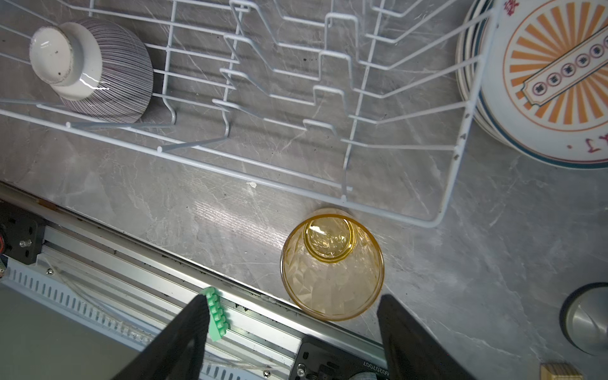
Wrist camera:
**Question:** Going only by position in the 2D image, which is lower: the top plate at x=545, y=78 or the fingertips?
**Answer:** The fingertips.

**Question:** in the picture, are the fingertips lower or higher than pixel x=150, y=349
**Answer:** Higher.

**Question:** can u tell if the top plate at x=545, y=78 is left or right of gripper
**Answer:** Right.

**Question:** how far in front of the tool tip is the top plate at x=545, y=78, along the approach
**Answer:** 14.9 cm.

